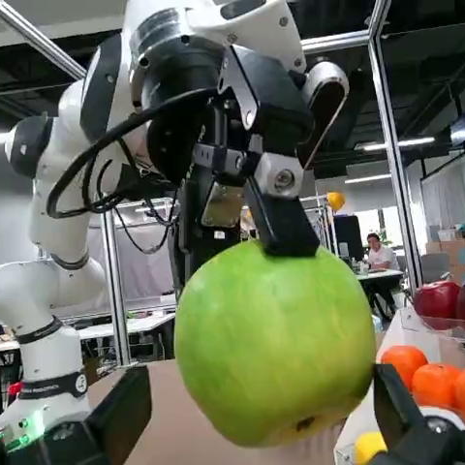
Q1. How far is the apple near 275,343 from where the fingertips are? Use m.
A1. 0.041 m.

